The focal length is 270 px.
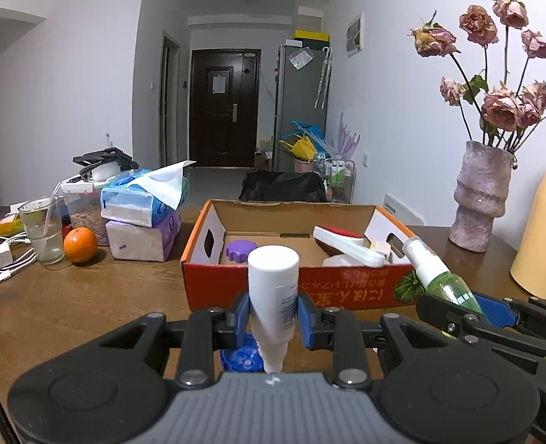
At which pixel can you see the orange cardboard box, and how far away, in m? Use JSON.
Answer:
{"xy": [348, 287], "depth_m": 0.311}

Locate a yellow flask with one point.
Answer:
[542, 221]

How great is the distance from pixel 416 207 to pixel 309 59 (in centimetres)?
223.4

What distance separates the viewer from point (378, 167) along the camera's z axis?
1625mm

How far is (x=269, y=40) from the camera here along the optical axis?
3897 mm

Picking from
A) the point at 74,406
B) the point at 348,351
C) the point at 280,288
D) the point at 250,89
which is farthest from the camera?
the point at 250,89

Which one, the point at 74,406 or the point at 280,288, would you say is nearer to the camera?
the point at 74,406

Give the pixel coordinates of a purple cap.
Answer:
(242, 250)

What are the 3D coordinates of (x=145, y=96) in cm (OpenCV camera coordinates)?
(-139.8, -138.8, 255.2)

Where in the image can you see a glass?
[44,230]

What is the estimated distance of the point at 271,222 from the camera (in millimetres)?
517

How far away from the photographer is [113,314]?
287 millimetres

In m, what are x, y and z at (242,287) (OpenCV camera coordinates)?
(-0.034, 0.073, 0.299)

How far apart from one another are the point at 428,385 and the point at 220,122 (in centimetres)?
482.1

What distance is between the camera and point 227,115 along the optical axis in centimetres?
440.8

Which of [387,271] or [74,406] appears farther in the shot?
[387,271]

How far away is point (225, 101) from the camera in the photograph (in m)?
4.315

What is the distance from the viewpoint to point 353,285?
31.1cm

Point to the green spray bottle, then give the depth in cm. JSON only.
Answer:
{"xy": [440, 279], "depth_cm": 15.8}

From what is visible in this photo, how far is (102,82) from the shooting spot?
2065 millimetres

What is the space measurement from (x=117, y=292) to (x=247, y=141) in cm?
453.8

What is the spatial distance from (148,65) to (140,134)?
81.5 centimetres

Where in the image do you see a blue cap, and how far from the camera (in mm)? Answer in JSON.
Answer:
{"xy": [241, 358], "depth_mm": 245}
